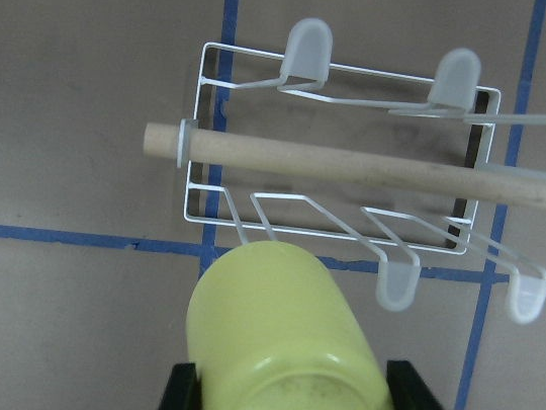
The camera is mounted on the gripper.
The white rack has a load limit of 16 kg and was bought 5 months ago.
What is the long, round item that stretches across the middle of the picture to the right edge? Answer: A wooden dowel
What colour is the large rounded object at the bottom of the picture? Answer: Yellow-green
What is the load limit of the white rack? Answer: 16 kg
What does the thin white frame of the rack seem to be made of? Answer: Coated metal wire
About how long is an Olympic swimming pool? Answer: An Olympic swimming pool is 50 metres long.
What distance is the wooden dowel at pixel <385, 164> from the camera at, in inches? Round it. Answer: Approximately 8 inches.
